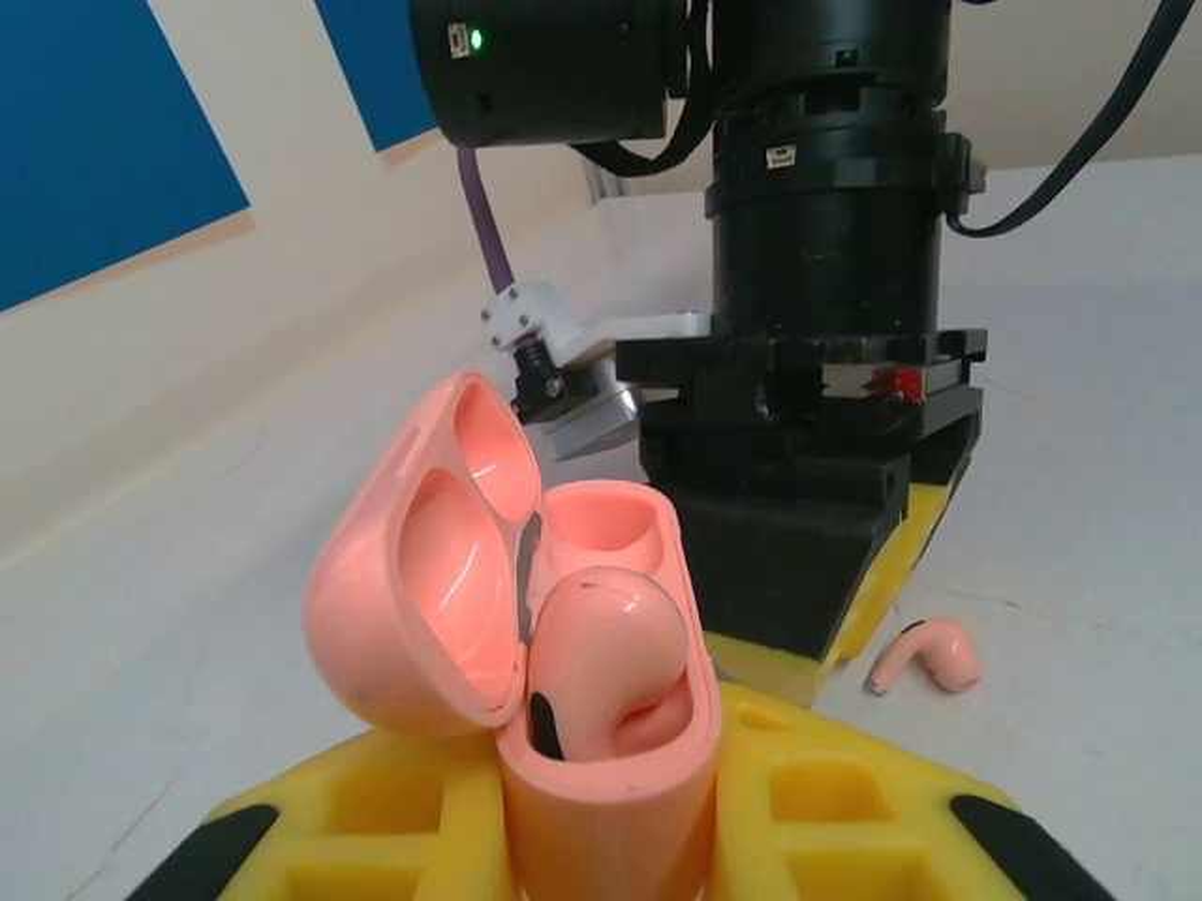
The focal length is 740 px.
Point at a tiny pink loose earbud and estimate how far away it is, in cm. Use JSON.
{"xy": [934, 656], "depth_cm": 21.5}
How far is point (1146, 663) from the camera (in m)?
0.205
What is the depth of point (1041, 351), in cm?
34.5
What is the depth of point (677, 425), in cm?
18.1
